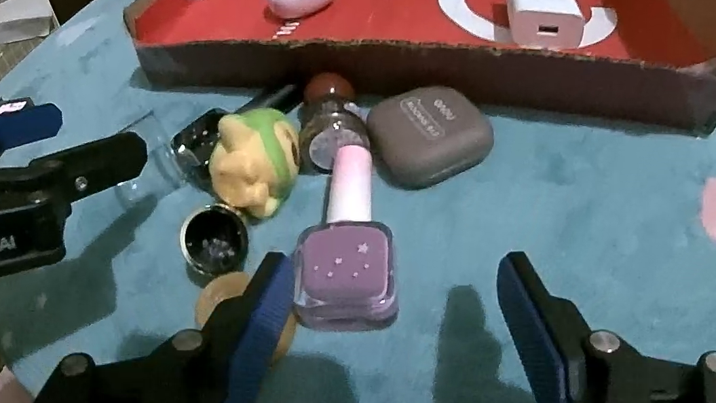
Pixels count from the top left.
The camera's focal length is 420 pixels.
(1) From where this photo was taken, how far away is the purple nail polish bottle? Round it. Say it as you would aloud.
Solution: Thirteen centimetres.
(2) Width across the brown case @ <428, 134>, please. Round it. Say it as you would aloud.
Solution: Five centimetres.
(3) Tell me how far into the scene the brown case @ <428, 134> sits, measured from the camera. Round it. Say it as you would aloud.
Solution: Eighteen centimetres.
